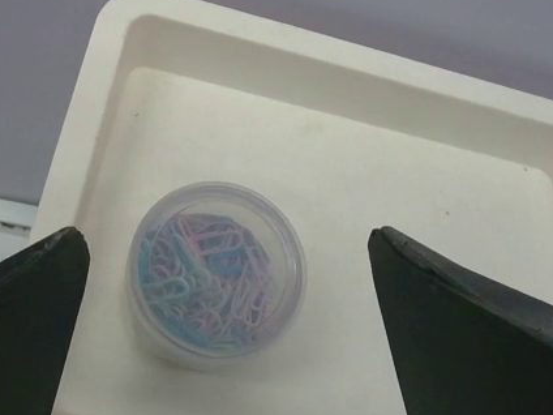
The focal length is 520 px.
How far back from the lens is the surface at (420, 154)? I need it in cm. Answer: 27.7 cm
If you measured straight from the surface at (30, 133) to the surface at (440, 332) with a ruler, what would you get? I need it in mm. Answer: 319 mm
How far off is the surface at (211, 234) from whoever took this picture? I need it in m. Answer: 0.193 m
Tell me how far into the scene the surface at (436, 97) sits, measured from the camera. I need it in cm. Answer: 25.0 cm
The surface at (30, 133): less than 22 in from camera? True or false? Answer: true
